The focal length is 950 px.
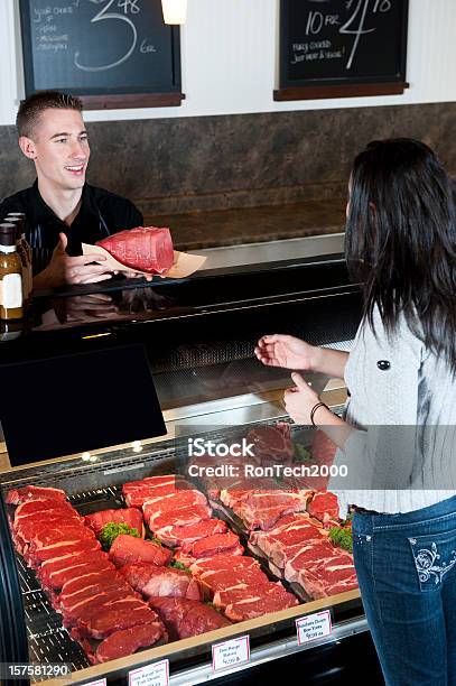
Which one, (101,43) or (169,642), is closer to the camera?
(169,642)

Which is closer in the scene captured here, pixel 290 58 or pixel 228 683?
pixel 228 683

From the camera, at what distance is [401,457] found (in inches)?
74.6

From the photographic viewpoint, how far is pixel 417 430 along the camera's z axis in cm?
183

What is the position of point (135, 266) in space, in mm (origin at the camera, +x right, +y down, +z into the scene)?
(-227, -188, 2326)

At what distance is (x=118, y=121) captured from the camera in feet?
16.4

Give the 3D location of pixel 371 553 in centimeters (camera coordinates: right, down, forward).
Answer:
(29, 42, 191)

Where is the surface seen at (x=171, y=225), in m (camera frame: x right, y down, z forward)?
(-0.30, -0.62, 5.03)

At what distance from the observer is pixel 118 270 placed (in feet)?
7.71

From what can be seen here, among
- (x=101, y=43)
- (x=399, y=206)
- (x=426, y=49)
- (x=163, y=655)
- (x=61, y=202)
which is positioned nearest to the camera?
(x=399, y=206)

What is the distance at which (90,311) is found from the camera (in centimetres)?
212

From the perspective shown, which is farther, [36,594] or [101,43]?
[101,43]

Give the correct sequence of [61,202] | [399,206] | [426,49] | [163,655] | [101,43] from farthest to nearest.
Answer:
[426,49]
[101,43]
[61,202]
[163,655]
[399,206]

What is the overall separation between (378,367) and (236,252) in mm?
2433

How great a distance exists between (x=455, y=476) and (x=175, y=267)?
0.89 metres

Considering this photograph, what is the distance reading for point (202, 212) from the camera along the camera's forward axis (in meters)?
5.39

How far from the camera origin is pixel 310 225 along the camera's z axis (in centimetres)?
509

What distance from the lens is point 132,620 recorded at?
2232 millimetres

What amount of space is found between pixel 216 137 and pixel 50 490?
330 cm

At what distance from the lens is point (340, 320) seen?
94.3 inches

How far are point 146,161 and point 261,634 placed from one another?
3364mm

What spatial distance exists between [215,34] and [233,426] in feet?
10.5

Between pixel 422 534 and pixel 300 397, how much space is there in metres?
0.38
